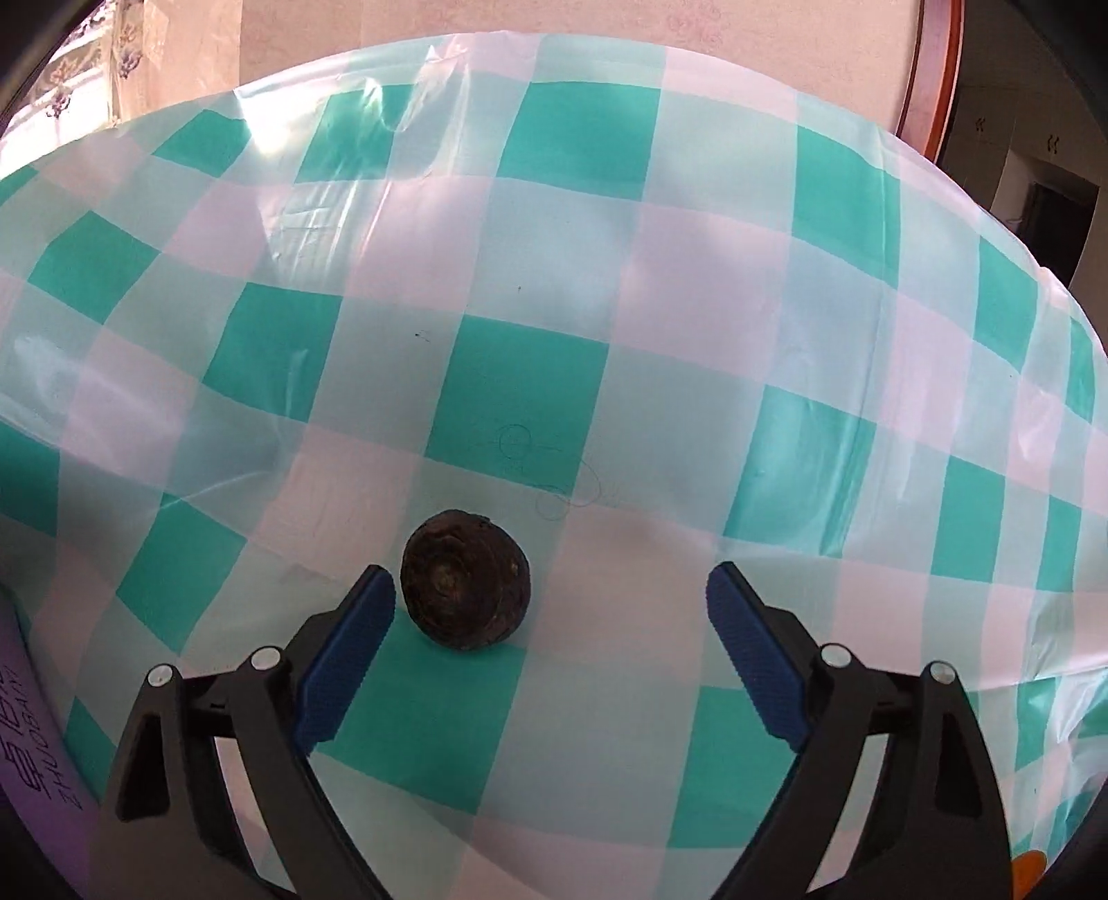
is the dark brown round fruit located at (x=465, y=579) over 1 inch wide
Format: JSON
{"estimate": true}

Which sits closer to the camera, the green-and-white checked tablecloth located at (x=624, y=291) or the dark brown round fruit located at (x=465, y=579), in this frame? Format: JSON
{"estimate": "dark brown round fruit"}

